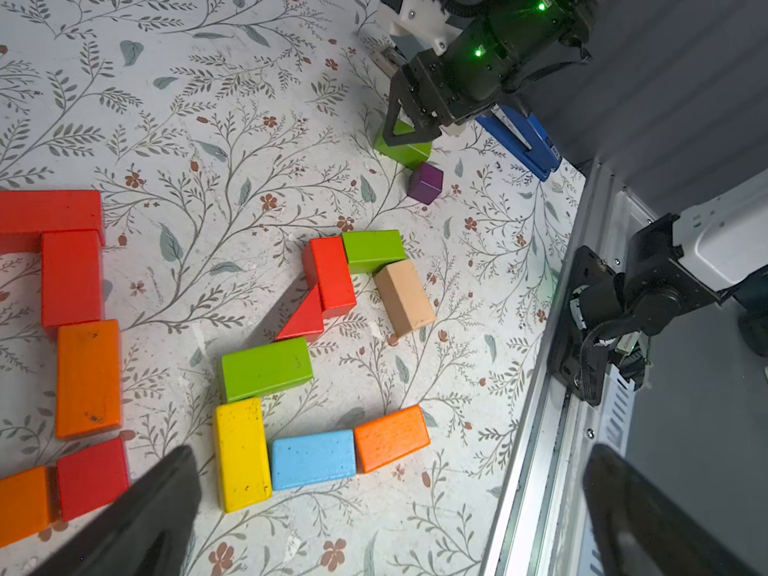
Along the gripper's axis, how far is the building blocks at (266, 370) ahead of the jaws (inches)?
That'd be 5.7 inches.
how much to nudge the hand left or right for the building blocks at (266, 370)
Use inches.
That's 3.4 inches to the left.
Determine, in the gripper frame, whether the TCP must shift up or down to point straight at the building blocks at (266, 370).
You'd move down.
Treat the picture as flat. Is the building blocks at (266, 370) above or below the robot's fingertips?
In the picture, the building blocks at (266, 370) is above the robot's fingertips.
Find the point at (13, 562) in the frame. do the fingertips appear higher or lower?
The fingertips are higher in the frame.
